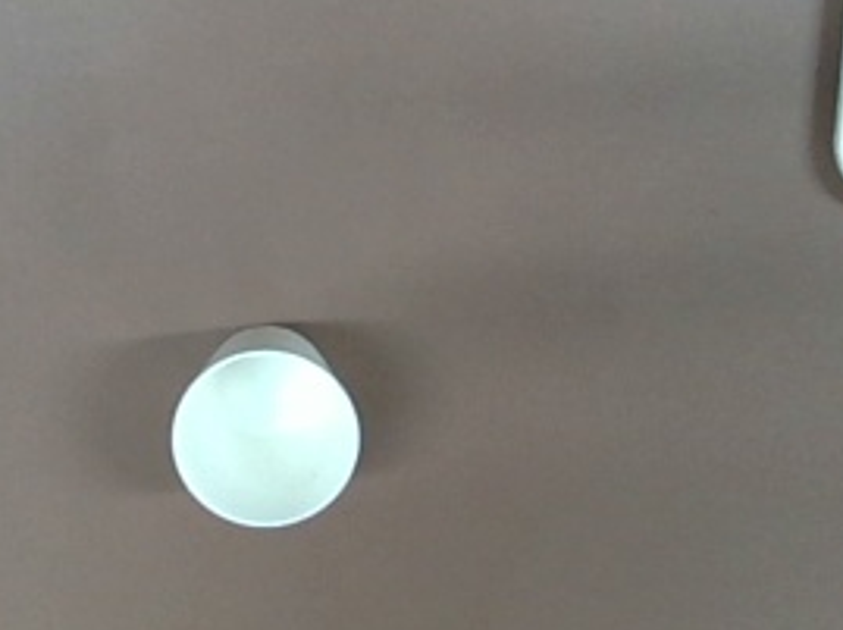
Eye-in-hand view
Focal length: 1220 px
> Please work out how wide the cup near <264, 430> is. Measure in centimeters. Answer in JSON.
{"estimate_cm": 8}
> How far is the cup near <264, 430> from where the picture was taken? Measure in centimeters. Answer in JSON.
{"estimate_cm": 50}
